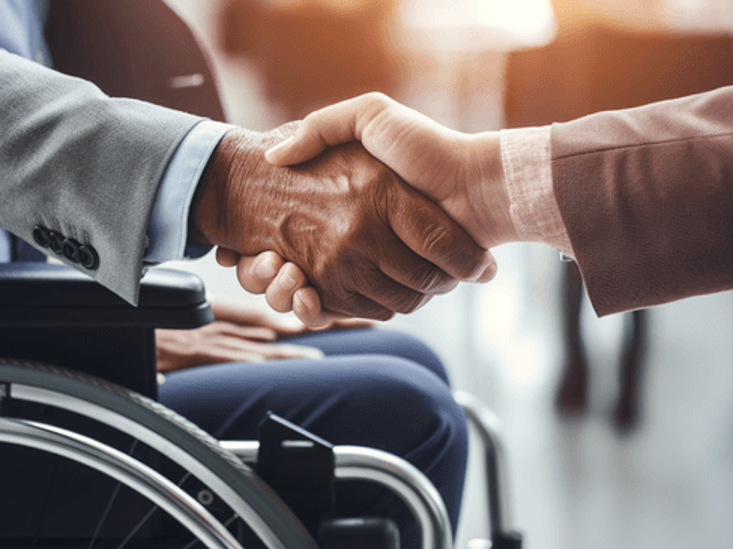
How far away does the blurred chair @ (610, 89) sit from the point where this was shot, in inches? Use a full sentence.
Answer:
The depth at the blurred chair @ (610, 89) is 86.5 inches.
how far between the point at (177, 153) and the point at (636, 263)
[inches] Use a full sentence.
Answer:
Measured point to point, the point at (177, 153) and the point at (636, 263) are 14.1 inches apart.
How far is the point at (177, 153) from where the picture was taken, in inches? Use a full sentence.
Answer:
The picture puts the point at (177, 153) at a depth of 32.7 inches.
